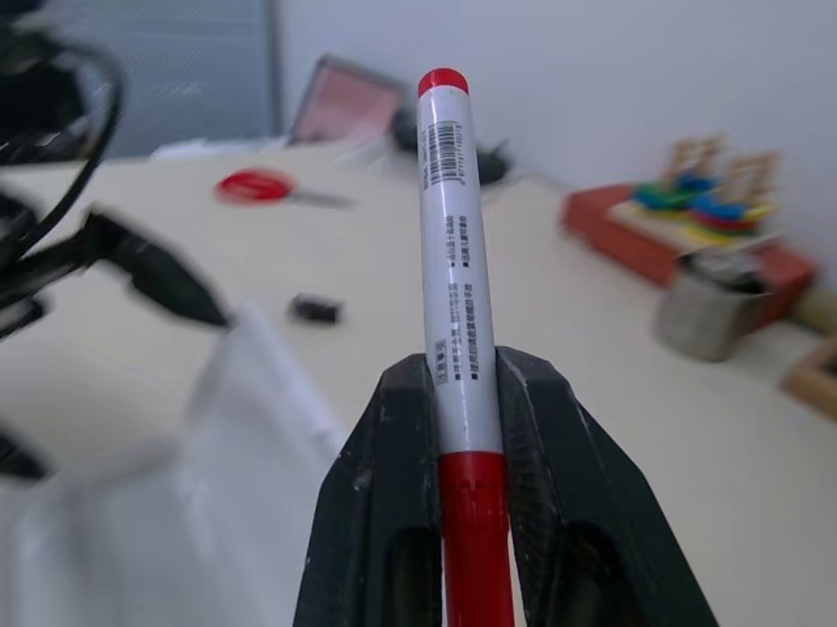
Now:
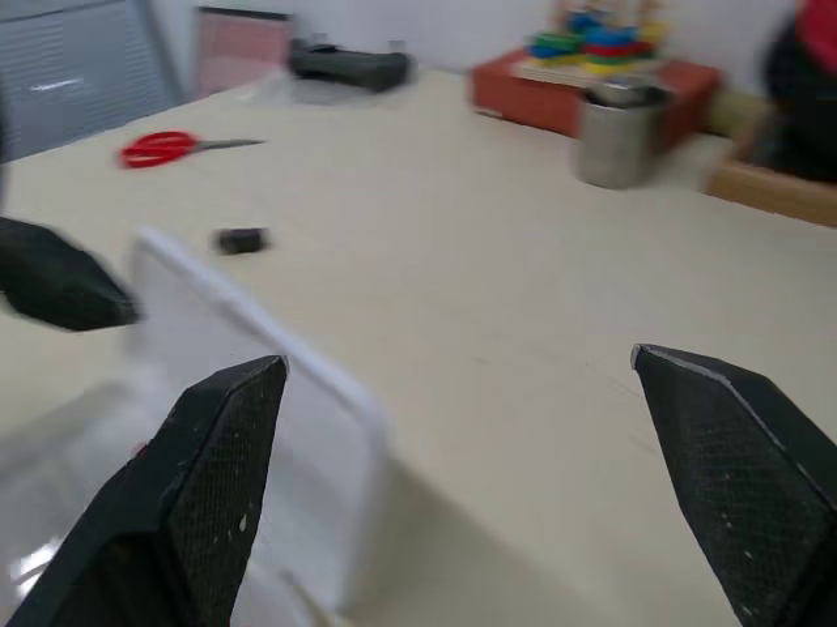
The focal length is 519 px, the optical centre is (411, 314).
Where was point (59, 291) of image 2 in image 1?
moved
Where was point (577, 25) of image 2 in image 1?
[685, 186]
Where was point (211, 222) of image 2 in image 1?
[293, 281]
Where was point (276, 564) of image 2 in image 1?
out of view
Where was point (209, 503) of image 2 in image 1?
on the gripper
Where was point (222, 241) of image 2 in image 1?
[301, 306]
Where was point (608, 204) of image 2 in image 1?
[682, 374]
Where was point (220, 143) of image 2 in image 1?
[313, 196]
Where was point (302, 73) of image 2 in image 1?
[401, 146]
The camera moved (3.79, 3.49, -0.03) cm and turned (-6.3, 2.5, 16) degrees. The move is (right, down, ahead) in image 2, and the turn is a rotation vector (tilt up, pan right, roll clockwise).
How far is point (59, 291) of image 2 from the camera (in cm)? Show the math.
Same point in image 1: it moved, so can't triangulate
Depth ≈ 13.9 cm
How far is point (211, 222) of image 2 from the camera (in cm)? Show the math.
Same point in image 1: (293, 281)
Lens distortion: small
Corrected for the turn = (293, 281) rotated by (6.3, -2.5, -16) degrees = (255, 261)
Parallax in x = 255 - 211 = 44 px
Pixels from centre = 255 - 411 = -156 px
Depth = (focal length × move right - pixels from centre × move ahead) / parallax = (519 × 3.79 - (-156) × (-0.03)) / 44 = (1967.01 - 4.68) / 44 = 1962.33 / 44 = 44.6 cm
